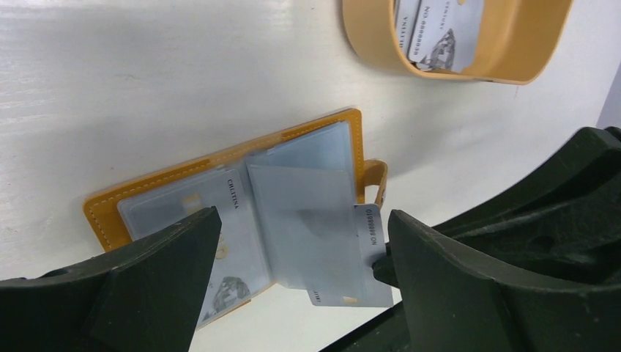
- Measuring the silvery credit card @ x=376, y=297's sideways offset from the gripper along the camera's left-to-right axis, is it positive or negative?
- positive
- Suppose a grasp at the current spot misses the silvery credit card @ x=376, y=297. Seen from the camera, which side of the empty grasp is the silvery credit card @ x=376, y=297 on, right or left?
- right
